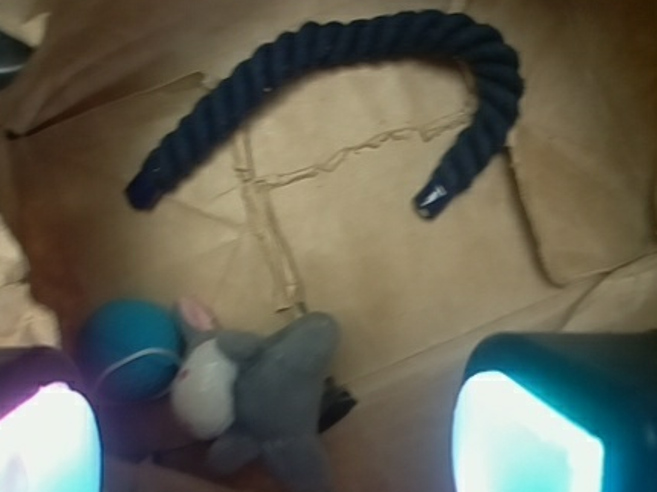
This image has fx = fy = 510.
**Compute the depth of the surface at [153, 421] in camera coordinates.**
The depth of the surface at [153, 421] is 193 mm.

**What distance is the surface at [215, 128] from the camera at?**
The scene depth at the surface at [215, 128] is 197 mm.

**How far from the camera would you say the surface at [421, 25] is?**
The distance between the lens and the surface at [421, 25] is 195 mm.

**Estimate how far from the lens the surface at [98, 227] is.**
From where the picture was taken, the surface at [98, 227] is about 208 mm away.

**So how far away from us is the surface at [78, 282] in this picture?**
From the viewpoint of this photo, the surface at [78, 282] is 208 mm away.

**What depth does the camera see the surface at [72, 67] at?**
From the lens, the surface at [72, 67] is about 186 mm away.

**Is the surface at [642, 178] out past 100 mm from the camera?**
yep

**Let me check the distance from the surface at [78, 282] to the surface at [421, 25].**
Going straight from the surface at [78, 282] to the surface at [421, 25] covers 178 mm.

